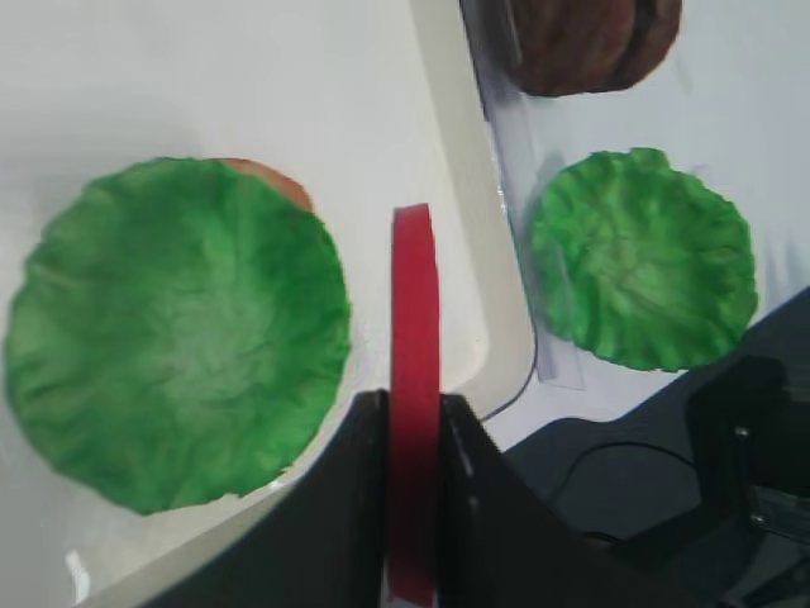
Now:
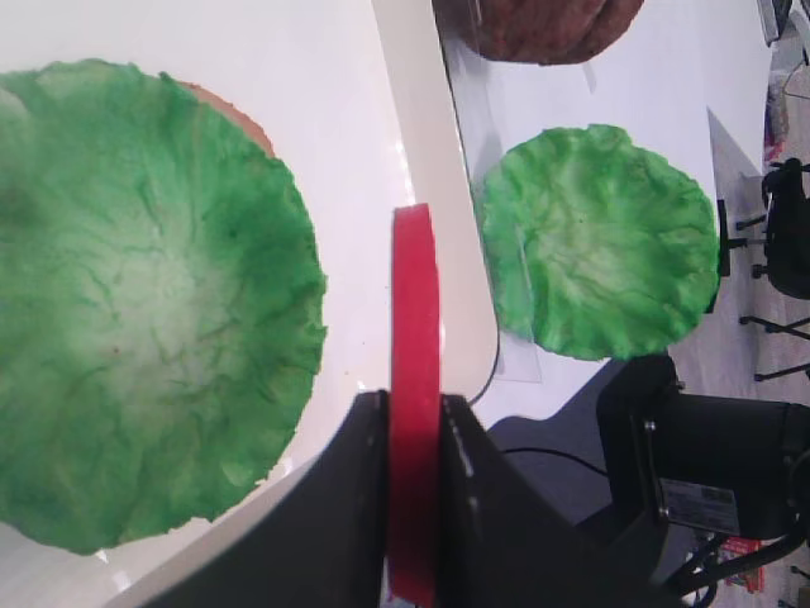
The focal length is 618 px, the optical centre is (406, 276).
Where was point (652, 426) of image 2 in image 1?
[744, 432]
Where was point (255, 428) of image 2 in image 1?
[285, 426]
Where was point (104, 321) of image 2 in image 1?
[163, 346]
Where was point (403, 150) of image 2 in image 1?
[446, 178]
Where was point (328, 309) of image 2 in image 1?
[368, 324]
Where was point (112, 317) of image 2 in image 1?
[169, 343]
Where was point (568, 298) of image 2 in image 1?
[618, 310]
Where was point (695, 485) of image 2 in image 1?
[791, 496]
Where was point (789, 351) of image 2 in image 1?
out of view
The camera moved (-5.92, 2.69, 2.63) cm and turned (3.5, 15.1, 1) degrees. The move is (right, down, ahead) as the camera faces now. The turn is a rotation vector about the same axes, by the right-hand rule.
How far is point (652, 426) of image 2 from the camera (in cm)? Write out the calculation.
Match in image 1: (744, 432)
Lens distortion: small
Corrected for the turn = (744, 432) rotated by (-3.5, -15.1, -1) degrees = (561, 451)
Disparity in x = 561 - 652 = -91 px
Pixels from centre = 561 - 406 = 155 px
Depth = (focal length · move right - pixels from centre · move ahead) / disparity = (618 · (-5.92) - 155 · 2.63) / (-91) = (-3658.56 - 407.65) / (-91) = -4066.21 / (-91) = 44.7 cm
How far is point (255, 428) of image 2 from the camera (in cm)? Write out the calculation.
Match in image 1: (285, 426)
Lens distortion: small
Corrected for the turn = (285, 426) rotated by (-3.5, -15.1, -1) degrees = (102, 487)
Disparity in x = 102 - 255 = -153 px
Pixels from centre = 102 - 406 = -304 px
Depth = (focal length · move right - pixels from centre · move ahead) / disparity = (618 · (-5.92) - (-304) · 2.63) / (-153) = (-3658.56 - (-799.52)) / (-153) = -2859.04 / (-153) = 18.7 cm
